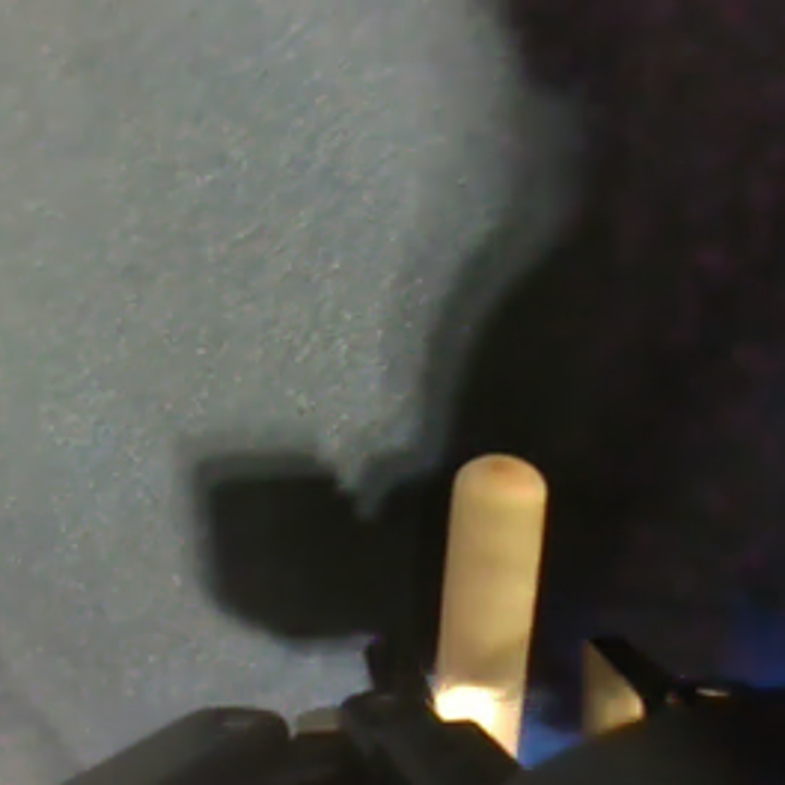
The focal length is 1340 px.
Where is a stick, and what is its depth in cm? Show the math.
Location: (498, 521)
Edges: (444, 597), (533, 607)
Span in pixels = √((533 − 444)² + (607 − 597)²) = 90 px
Real span ≈ 1.5 cm
Depth = focal length × real span / span in pixels = 1340 × 1.5 / 90 = 22.3 cm
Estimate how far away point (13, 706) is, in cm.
24.6
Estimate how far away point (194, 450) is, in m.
0.23
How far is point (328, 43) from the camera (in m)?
0.21
